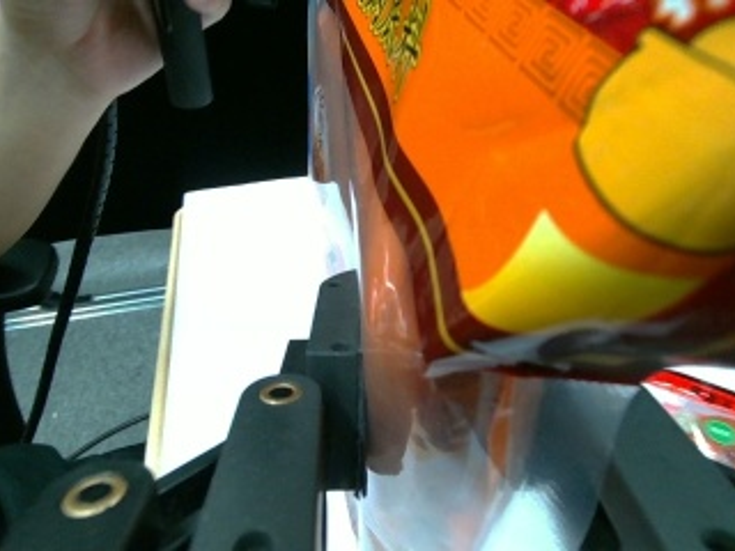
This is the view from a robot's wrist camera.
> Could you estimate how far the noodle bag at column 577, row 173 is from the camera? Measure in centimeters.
Looks like 3.7 cm.
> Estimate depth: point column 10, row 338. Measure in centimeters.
It's 130.6 cm away.
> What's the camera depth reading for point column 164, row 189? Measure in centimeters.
Somewhere near 140.3 cm.
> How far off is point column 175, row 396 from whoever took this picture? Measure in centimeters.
Maybe 34.4 cm.
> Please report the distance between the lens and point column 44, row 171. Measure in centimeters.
The depth is 32.7 cm.
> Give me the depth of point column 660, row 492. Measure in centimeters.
I'd estimate 5.6 cm.
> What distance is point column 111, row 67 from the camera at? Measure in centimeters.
Maybe 28.7 cm.
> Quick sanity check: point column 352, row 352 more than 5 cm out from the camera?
Yes
